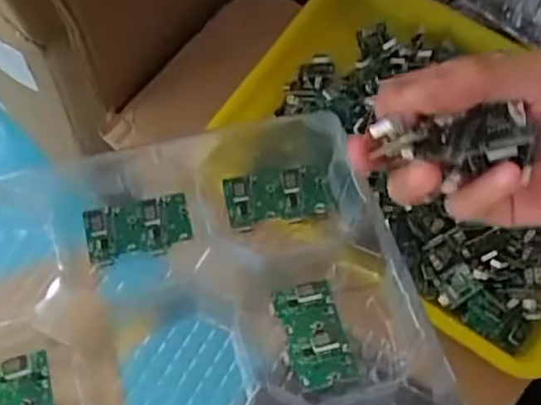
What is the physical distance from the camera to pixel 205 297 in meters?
0.337

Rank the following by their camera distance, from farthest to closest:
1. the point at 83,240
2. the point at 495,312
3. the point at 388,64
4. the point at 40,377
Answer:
the point at 388,64
the point at 495,312
the point at 83,240
the point at 40,377

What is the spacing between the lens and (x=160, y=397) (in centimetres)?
31.5

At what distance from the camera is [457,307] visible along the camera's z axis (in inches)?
19.28

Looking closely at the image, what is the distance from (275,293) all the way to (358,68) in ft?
0.958

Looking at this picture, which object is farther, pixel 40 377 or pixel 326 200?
pixel 326 200

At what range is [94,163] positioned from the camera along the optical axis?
0.355 metres

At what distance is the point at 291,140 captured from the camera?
0.367 metres

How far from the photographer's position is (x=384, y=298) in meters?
0.333

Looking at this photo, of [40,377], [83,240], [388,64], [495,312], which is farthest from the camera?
[388,64]

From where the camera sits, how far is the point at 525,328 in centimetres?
48.6

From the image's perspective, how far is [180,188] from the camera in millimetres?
366

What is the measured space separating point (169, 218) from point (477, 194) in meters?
0.164

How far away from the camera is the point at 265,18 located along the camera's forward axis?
2.041ft

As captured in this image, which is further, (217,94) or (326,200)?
(217,94)

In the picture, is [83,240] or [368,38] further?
[368,38]

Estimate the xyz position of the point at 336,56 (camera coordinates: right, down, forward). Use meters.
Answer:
(0.059, -0.127, 0.591)

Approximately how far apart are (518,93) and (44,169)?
34.41 inches

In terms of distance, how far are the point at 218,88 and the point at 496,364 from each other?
1.247 feet

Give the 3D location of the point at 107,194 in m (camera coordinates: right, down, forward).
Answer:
(-0.090, -0.003, 0.362)

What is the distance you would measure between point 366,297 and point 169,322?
10.4 centimetres

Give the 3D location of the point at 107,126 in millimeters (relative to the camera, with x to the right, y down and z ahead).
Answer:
(-144, -65, 591)

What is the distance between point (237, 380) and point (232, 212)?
0.312 feet
